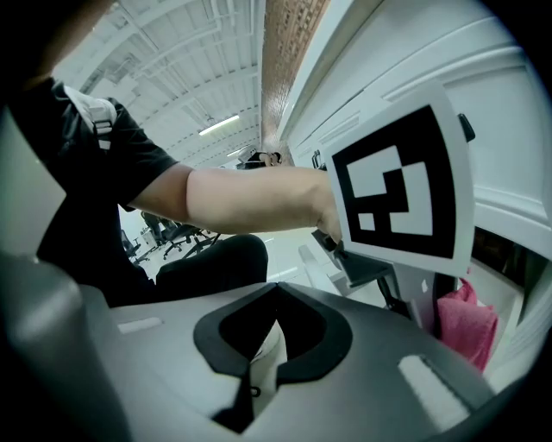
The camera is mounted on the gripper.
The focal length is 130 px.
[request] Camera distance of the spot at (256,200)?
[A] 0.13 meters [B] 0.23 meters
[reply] A
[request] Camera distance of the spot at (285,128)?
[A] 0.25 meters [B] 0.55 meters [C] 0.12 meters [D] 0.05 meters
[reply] B
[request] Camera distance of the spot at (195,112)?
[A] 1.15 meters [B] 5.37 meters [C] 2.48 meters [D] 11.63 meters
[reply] C
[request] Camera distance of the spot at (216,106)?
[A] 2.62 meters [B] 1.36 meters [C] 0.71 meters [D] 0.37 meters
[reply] A
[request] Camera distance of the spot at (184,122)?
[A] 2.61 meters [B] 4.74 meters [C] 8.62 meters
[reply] A
